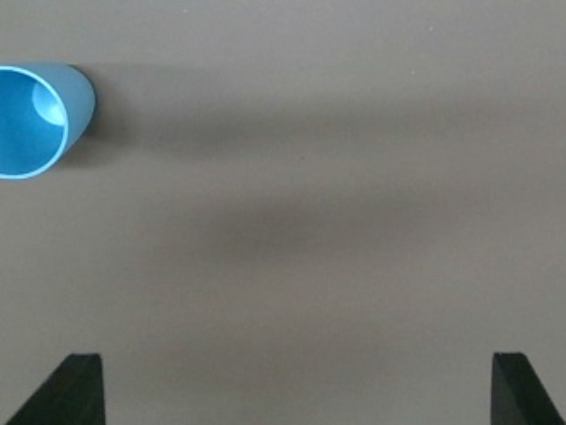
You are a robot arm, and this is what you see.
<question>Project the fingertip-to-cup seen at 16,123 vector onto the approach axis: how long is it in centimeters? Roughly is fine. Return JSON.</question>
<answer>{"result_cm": 34}</answer>
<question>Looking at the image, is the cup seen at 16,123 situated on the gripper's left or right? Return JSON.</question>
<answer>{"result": "left"}</answer>
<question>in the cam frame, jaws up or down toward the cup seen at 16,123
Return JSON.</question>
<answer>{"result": "up"}</answer>
